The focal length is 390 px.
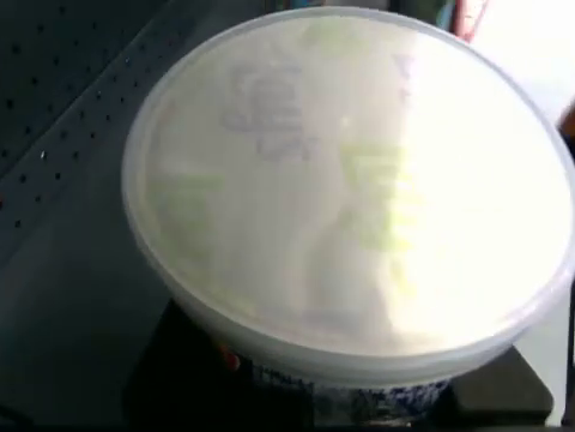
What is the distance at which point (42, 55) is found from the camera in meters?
0.283

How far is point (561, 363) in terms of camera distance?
455mm

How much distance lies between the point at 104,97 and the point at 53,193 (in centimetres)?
10.0

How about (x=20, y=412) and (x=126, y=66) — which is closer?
(x=20, y=412)

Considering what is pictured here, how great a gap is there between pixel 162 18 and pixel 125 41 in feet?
0.224

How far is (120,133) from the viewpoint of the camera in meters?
0.377

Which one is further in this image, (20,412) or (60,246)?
(60,246)

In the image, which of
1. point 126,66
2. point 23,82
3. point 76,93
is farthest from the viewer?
point 126,66

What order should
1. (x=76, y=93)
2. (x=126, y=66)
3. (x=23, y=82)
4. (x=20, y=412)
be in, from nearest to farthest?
(x=20, y=412) < (x=23, y=82) < (x=76, y=93) < (x=126, y=66)

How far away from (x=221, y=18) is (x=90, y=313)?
15.57 inches

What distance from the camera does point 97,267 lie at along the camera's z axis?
0.288m

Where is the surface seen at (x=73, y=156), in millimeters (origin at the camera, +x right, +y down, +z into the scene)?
(-184, -51, 336)

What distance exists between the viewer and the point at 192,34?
0.468 meters

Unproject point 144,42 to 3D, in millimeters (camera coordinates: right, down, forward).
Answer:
(-143, -172, 394)

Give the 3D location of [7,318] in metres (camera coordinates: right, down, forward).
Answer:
(-0.190, 0.070, 0.263)

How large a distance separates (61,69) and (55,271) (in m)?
0.155

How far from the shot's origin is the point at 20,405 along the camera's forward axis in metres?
0.235

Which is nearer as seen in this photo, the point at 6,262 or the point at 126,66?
the point at 6,262

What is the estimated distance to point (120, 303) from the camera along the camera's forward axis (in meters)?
0.274

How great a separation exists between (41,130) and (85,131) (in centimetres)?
4.8

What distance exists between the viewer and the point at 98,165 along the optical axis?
34.9cm

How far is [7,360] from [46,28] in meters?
0.229

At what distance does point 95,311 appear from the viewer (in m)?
0.269
